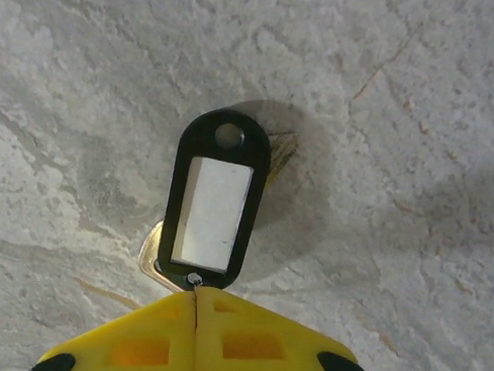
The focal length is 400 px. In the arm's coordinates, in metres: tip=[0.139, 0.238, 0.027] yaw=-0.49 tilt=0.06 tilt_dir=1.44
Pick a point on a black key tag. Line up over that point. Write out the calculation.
Black key tag: pixel (222, 165)
Going straight down, the gripper lands at: (196, 283)
Offset right in the image ≈ 0.008 m
Offset up in the image ≈ 0.032 m
Image right, in the arm's axes = (cos(yaw), sin(yaw)) = (cos(-0.49), sin(-0.49)) = (0.882, -0.471)
Image up, in the arm's axes = (-sin(yaw), cos(yaw)) = (0.471, 0.882)
Move = offset right * image right + offset up * image up = 0.008 * (0.882, -0.471) + 0.032 * (0.471, 0.882) = (0.022, 0.024) m
Target = tip + move = (0.139, 0.238) + (0.022, 0.024) = (0.161, 0.262) m
Distance to move = sqrt(0.022^2 + 0.024^2) = 0.033 m
Lined up already (within 0.02 m)? 0.033 >= 0.02, so no
